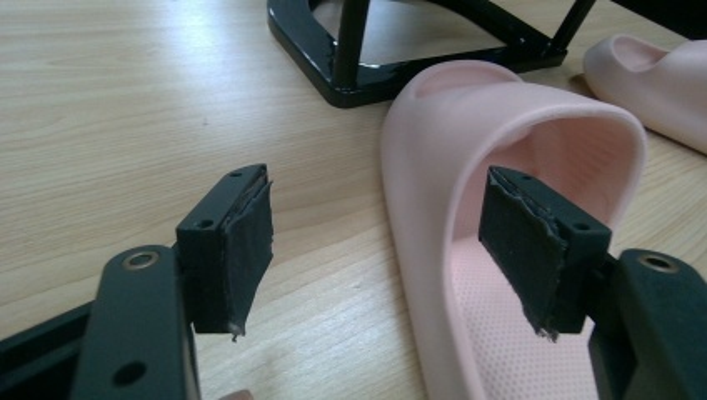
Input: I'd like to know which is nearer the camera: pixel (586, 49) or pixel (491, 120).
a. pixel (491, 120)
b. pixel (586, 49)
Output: a
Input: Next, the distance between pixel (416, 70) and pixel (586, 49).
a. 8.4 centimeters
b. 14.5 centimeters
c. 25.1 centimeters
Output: c
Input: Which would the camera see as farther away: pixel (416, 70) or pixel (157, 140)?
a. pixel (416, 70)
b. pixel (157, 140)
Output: a
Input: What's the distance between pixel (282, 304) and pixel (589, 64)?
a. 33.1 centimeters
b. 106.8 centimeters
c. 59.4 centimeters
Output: a
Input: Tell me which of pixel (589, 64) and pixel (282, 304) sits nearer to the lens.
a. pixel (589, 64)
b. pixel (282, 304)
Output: b
